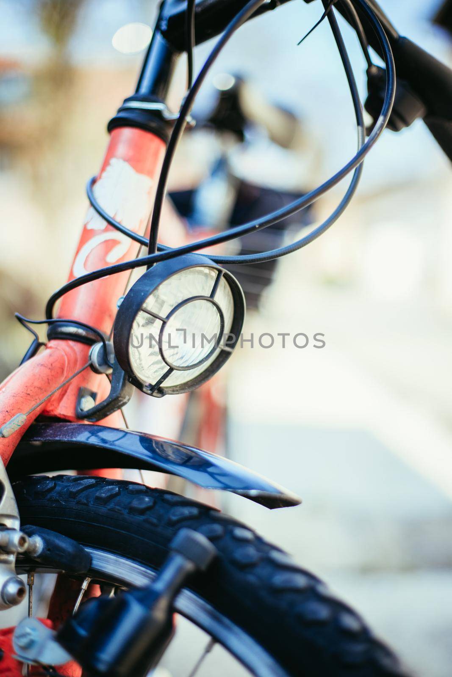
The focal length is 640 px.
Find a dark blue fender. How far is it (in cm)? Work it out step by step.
Location: (137, 455)
Edges: (23, 439), (300, 500)
Size in pixels = √((300 - 23)² + (500 - 439)²) = 284 px
True size ≈ 16.9 cm
Distance from the camera = focal length · true size / size in pixels = 640 · 16.9 / 284 = 38.1 cm
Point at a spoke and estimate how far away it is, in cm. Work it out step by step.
Location: (30, 592)
Edges: (30, 571), (30, 617)
Size in pixels = 617 - 571 = 46 px
True size ≈ 2.7 cm
Distance from the camera = focal length · true size / size in pixels = 640 · 2.7 / 46 = 37.6 cm
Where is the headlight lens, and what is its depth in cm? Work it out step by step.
Location: (179, 325)
Edges: (135, 384), (220, 268)
Size in pixels = √((220 - 135)² + (384 - 268)²) = 144 px
True size ≈ 8.6 cm
Distance from the camera = focal length · true size / size in pixels = 640 · 8.6 / 144 = 38.2 cm
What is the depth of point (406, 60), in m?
0.44
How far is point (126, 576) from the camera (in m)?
0.35
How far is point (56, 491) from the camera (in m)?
0.39
